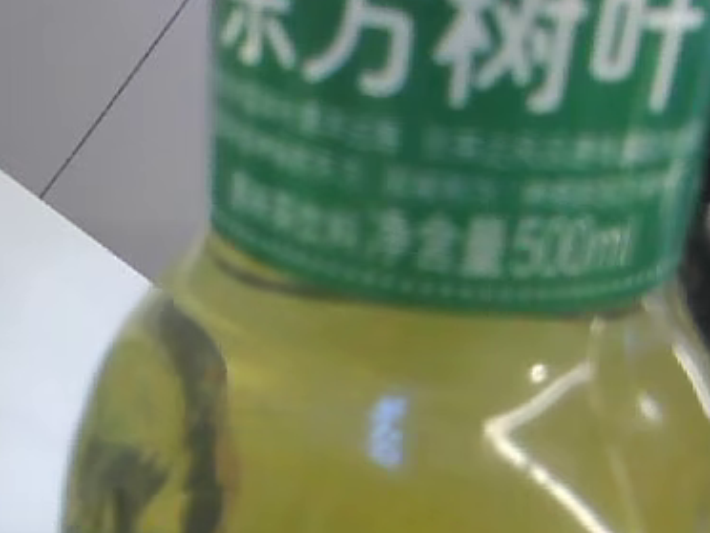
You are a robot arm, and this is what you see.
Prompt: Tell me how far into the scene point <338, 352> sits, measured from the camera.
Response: 7.7 cm from the camera.

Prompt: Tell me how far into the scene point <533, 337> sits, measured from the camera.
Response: 7.9 cm from the camera.

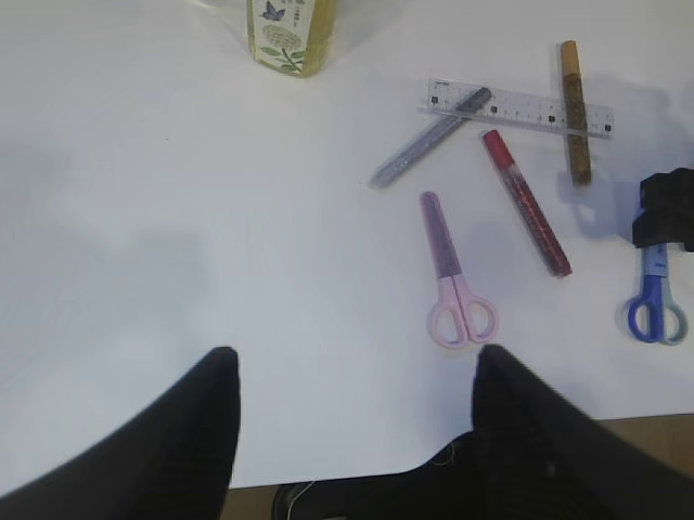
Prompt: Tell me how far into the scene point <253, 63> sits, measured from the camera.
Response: 42.6 cm from the camera.

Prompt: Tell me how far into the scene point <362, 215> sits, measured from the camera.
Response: 41.1 cm from the camera.

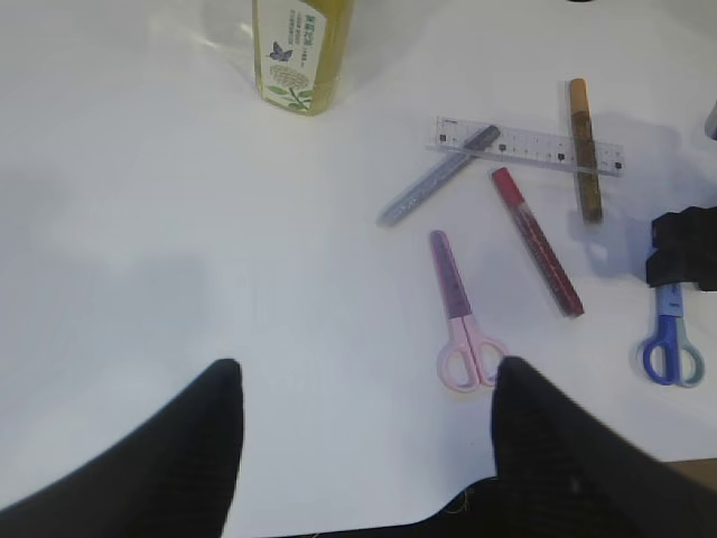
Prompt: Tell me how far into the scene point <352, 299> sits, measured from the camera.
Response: 40.5 cm from the camera.

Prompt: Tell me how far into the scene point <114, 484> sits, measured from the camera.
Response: 7.2 cm from the camera.

